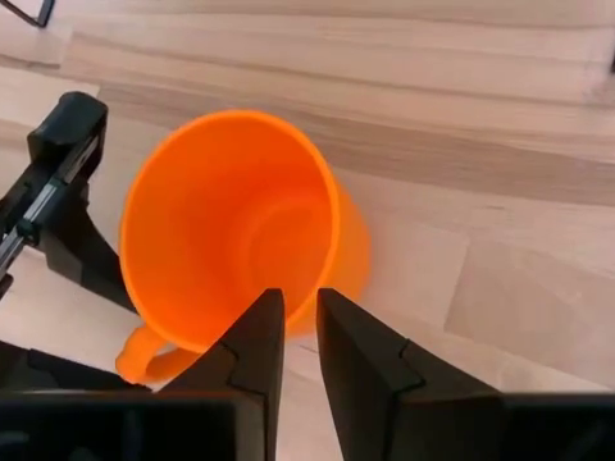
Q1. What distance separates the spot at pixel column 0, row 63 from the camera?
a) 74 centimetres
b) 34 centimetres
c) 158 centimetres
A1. b) 34 centimetres

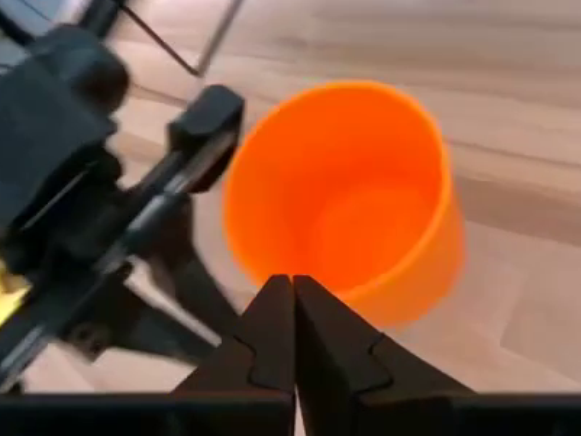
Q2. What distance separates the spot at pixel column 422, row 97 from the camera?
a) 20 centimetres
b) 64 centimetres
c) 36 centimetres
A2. c) 36 centimetres

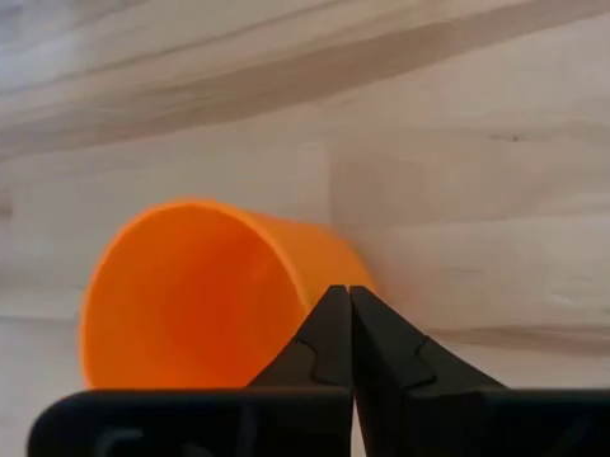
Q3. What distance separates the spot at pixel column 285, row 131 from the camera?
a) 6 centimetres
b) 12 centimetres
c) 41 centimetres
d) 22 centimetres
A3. d) 22 centimetres

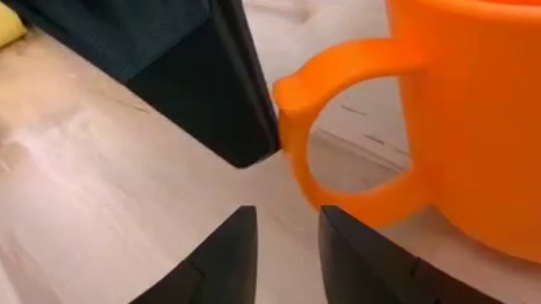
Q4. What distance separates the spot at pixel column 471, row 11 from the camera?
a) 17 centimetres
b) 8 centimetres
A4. b) 8 centimetres

